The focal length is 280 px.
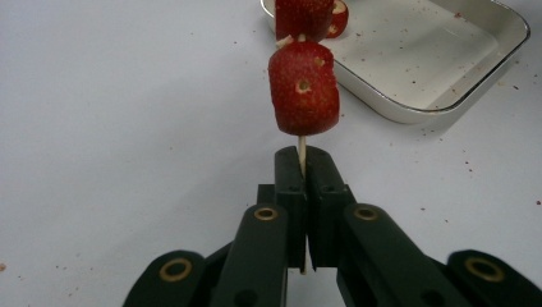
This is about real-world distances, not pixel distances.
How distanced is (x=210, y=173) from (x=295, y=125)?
7.4cm

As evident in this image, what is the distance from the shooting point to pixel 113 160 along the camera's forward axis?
0.14m

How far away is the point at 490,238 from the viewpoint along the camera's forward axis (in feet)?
0.42

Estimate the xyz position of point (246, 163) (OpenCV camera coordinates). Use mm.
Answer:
(-13, 5, 144)

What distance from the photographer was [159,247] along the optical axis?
0.392ft

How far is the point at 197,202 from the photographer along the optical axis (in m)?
0.13

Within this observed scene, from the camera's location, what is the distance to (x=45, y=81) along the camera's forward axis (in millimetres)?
167

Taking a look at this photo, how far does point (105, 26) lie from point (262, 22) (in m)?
0.11

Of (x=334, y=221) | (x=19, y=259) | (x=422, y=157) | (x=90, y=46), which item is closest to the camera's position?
(x=334, y=221)

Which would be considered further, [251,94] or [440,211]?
[251,94]

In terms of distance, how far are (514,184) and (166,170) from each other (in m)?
0.18

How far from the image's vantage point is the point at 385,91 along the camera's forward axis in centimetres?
17.3

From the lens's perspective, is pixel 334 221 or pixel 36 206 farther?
pixel 36 206

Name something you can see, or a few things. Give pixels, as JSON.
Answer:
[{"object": "thin wooden skewer", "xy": [302, 149]}]

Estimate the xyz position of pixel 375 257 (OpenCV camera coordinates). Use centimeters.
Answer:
(2.0, 2.0, 5.2)

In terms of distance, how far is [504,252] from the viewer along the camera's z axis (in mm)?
126

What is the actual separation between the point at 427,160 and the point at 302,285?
0.10 meters

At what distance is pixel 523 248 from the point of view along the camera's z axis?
5.01 inches
